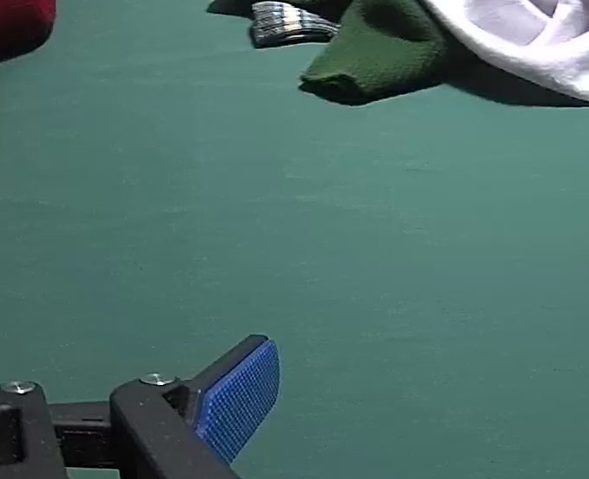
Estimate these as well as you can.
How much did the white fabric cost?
Can't tell from the photo.

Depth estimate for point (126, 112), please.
Approximately 38.0cm.

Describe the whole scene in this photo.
A mostly bare green surface fills the view, with pieces of fabric in dark green, white and a striped or checked pattern bunched along the top edge. Part of something dark red shows in the top-left corner. At the bottom left, a black gripper finger with a blue textured pad reaches into view.

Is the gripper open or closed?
It can't be told for certain, because only one padded finger is clearly in view.

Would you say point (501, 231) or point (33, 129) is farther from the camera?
Point (33, 129).

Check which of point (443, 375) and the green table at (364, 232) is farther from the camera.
The green table at (364, 232).

